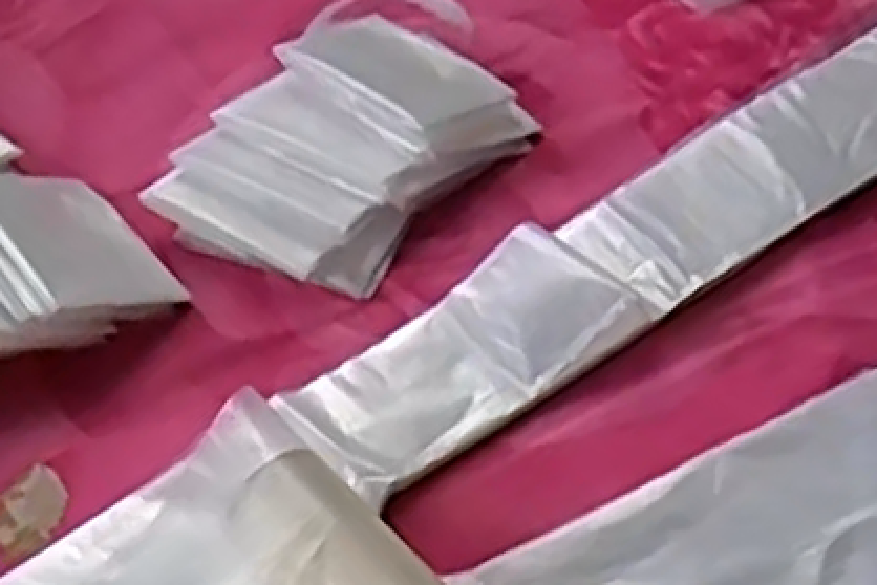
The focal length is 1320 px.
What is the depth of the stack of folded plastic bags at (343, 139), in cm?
54.4
